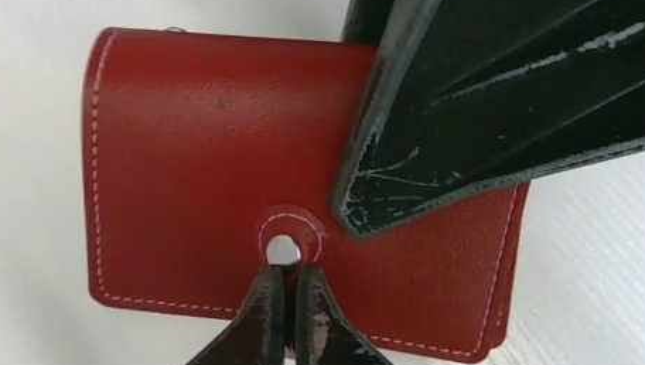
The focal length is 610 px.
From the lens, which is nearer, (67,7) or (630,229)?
(630,229)

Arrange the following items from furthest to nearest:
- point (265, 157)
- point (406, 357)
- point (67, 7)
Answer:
point (67, 7)
point (406, 357)
point (265, 157)

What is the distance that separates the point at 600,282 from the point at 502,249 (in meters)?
0.07

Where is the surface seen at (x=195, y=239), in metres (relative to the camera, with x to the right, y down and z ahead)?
(-0.031, 0.014, 0.150)

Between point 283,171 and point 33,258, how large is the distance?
0.10 meters

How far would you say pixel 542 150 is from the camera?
122 mm

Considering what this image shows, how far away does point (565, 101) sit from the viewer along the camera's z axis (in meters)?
0.12

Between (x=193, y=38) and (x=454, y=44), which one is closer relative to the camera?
(x=454, y=44)

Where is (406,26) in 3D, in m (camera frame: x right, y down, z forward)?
(0.014, -0.027, 0.108)

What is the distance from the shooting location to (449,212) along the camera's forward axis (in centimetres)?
14.2

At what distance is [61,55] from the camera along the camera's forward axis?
217 mm

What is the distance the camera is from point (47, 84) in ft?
0.70

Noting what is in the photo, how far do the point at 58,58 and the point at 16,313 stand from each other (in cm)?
9.0

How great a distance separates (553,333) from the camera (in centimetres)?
18.8

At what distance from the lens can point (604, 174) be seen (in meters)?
0.20

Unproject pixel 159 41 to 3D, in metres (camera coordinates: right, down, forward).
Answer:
(-0.040, -0.034, 0.150)

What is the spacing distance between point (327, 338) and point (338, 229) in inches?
1.93

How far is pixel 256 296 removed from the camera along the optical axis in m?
0.12

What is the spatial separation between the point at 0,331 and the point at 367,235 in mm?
129

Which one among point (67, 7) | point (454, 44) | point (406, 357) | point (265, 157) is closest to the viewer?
point (454, 44)

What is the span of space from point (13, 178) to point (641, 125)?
18.7cm

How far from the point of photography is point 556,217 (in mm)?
198

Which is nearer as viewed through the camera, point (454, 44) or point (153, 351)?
point (454, 44)
